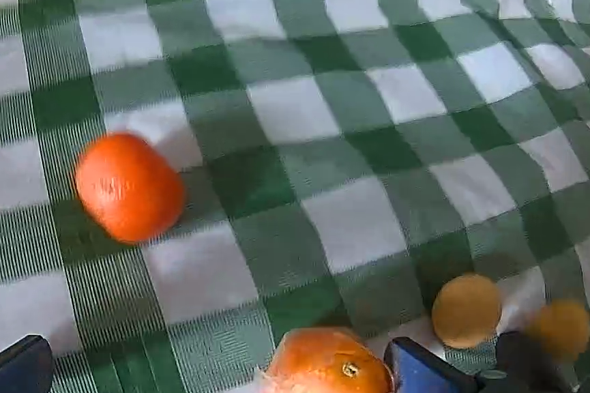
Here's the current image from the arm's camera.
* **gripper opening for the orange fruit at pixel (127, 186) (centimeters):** 3.6
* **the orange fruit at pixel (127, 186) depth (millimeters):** 150
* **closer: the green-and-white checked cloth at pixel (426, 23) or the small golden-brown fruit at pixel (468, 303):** small golden-brown fruit
